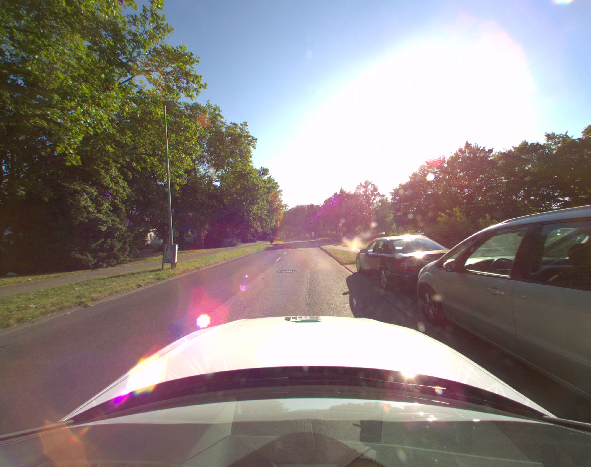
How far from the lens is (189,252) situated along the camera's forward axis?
27.1 m

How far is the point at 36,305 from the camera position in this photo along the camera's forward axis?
5190 mm

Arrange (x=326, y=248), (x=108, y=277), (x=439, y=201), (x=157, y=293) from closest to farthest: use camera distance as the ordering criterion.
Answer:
1. (x=157, y=293)
2. (x=108, y=277)
3. (x=326, y=248)
4. (x=439, y=201)

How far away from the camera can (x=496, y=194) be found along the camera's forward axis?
2816 cm

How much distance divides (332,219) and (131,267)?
4775 cm

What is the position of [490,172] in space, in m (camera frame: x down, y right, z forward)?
(-6.62, 21.58, 25.06)

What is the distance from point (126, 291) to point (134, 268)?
7.58m

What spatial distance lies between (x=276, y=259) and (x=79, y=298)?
9959mm

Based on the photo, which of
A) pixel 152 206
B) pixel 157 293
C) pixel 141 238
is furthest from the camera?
pixel 152 206

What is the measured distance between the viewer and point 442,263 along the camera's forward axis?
3.02 m

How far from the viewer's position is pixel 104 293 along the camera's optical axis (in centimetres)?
649

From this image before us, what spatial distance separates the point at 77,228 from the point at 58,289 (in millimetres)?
8034

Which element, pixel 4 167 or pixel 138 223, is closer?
pixel 4 167

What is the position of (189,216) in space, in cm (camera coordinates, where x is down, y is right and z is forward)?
(-181, -1254, 2518)

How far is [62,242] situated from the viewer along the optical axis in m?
12.2

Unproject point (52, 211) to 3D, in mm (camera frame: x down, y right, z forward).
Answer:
(-1264, -15512, 13900)

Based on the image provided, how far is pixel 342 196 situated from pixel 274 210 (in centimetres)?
1700

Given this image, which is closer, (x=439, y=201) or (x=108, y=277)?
(x=108, y=277)

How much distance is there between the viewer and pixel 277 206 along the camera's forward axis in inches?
2241

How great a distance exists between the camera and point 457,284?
118 inches

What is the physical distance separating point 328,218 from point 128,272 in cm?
5272

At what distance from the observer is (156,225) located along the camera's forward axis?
71.9 ft
